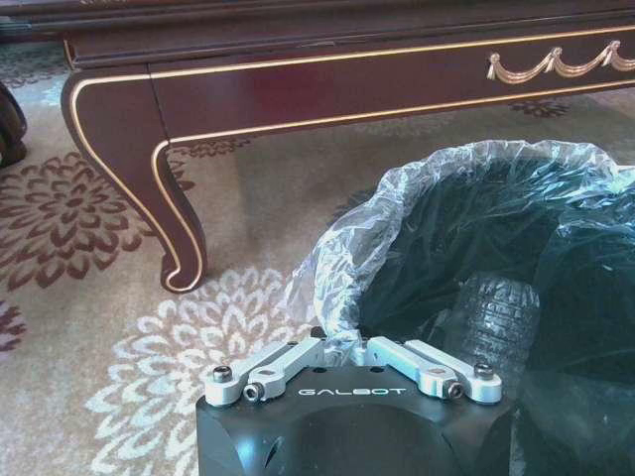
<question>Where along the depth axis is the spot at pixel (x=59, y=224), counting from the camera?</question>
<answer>92.8 centimeters.</answer>
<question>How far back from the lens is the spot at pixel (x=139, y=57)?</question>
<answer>48.0 centimeters.</answer>
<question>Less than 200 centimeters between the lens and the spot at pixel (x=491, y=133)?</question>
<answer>Yep.</answer>
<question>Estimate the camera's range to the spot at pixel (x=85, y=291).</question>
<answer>77.1 centimeters.</answer>
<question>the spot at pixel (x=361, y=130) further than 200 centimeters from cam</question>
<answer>Nope.</answer>
